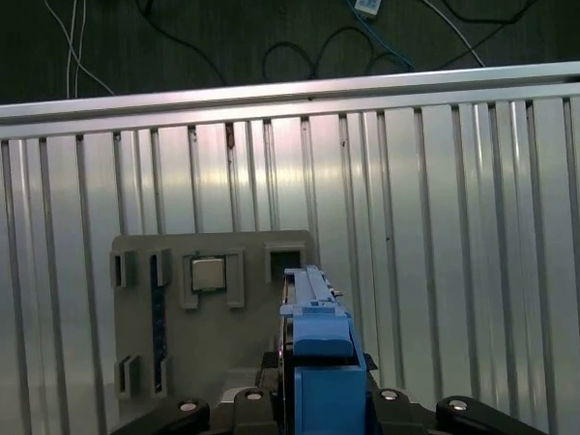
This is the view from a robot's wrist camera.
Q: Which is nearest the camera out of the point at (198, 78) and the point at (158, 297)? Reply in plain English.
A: Depth-wise, of the point at (198, 78) and the point at (158, 297), the nearer is the point at (158, 297).
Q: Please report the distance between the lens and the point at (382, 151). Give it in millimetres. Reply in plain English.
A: Measured from the camera, the point at (382, 151) is 410 millimetres away.
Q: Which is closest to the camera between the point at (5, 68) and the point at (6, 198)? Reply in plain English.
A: Comparing the point at (5, 68) with the point at (6, 198), the nearer to the camera is the point at (6, 198).
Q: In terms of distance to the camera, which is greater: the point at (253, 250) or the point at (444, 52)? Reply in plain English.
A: From the camera's viewpoint, the farther of the point at (253, 250) and the point at (444, 52) is the point at (444, 52).
